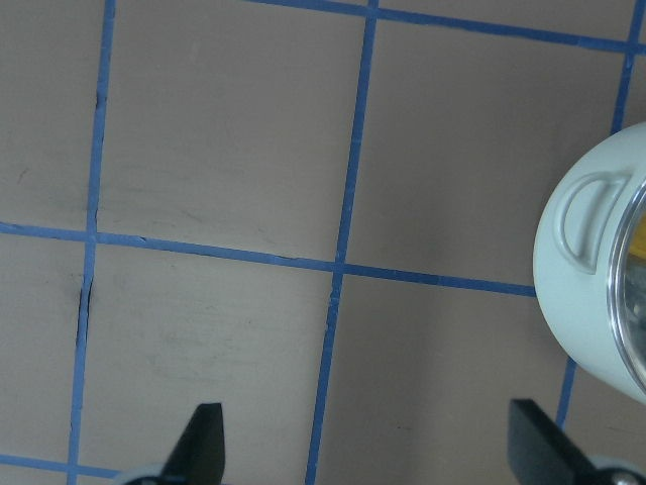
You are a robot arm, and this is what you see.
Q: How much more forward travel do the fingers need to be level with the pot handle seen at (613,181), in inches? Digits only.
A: 7
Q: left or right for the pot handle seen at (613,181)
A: right
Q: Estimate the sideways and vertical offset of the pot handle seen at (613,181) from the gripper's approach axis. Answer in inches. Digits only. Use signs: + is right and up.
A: 8, 3
